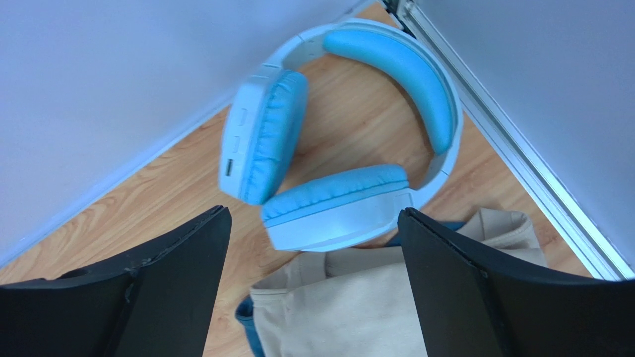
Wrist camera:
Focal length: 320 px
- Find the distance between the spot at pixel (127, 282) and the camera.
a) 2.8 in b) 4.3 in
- a
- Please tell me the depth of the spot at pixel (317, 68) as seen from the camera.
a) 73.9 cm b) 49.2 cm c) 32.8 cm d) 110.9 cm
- c
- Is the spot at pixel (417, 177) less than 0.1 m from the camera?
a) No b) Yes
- a
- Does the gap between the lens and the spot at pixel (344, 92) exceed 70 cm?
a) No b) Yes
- a
